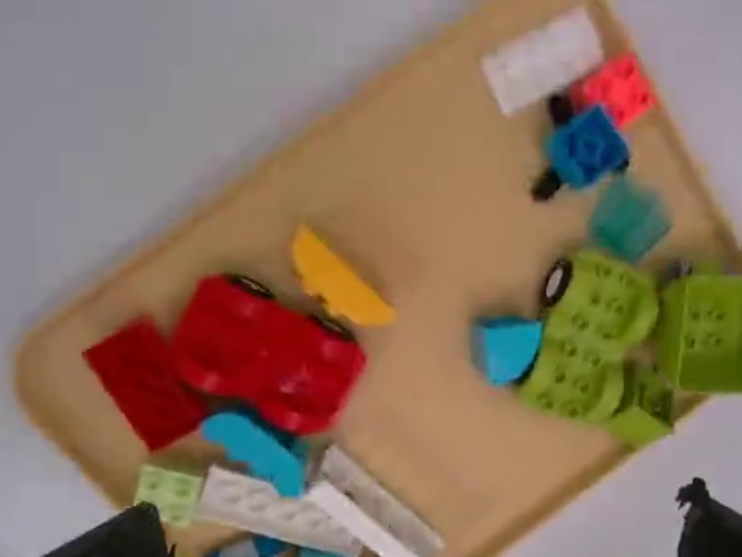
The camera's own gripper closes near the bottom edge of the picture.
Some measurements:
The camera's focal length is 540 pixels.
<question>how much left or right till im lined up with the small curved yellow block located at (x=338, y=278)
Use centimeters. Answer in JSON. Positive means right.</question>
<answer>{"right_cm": -4}</answer>
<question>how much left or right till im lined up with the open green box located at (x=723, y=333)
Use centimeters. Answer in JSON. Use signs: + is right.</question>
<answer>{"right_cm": 17}</answer>
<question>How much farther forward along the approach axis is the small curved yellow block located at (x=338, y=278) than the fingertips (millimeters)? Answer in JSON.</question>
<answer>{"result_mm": 185}</answer>
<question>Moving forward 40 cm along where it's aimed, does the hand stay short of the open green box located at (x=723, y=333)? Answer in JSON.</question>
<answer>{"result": false}</answer>
